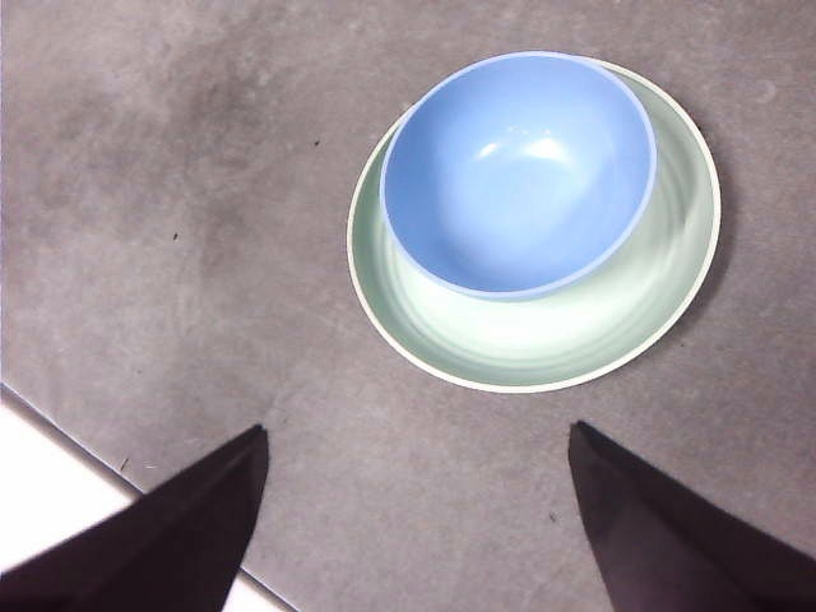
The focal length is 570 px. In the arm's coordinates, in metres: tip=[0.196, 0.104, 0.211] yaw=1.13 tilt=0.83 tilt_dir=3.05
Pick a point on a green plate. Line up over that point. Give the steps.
Green plate: at (556, 341)
Spot straight below the gripper: (546, 501)
Gap right in the picture: about 0.013 m
Gap up in the picture: about 0.081 m
Picture right, in the arm's axes = (cos(yaw), sin(yaw)) = (cos(1.13), sin(1.13)) = (0.427, 0.904)
Picture up, in the arm's axes = (-sin(yaw), cos(yaw)) = (-0.904, 0.427)
Move = gap right * picture right + gap up * picture up = 0.013 * (0.427, 0.904) + 0.081 * (-0.904, 0.427) = (-0.068, 0.046) m
Target = tip + move = (0.196, 0.104) + (-0.068, 0.046) = (0.128, 0.150) m
Distance to move = sqrt((-0.068)^2 + 0.046^2) = 0.082 m
Already lined up (within 0.02 m)? 0.082 >= 0.02, so no
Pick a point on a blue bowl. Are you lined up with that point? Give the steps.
Blue bowl: at (517, 179)
Spot straight below the gripper: (546, 501)
Gap right in the picture: about -0.004 m
Gap up in the picture: about 0.186 m
Picture right, in the arm's axes = (cos(yaw), sin(yaw)) = (cos(1.13), sin(1.13)) = (0.427, 0.904)
Picture up, in the arm's axes = (-sin(yaw), cos(yaw)) = (-0.904, 0.427)
Move = gap right * picture right + gap up * picture up = -0.004 * (0.427, 0.904) + 0.186 * (-0.904, 0.427) = (-0.170, 0.076) m
Target = tip + move = (0.196, 0.104) + (-0.170, 0.076) = (0.026, 0.180) m
Distance to move = sqrt((-0.170)^2 + 0.076^2) = 0.186 m
Lined up (within 0.02 m)? 0.186 >= 0.02, so no
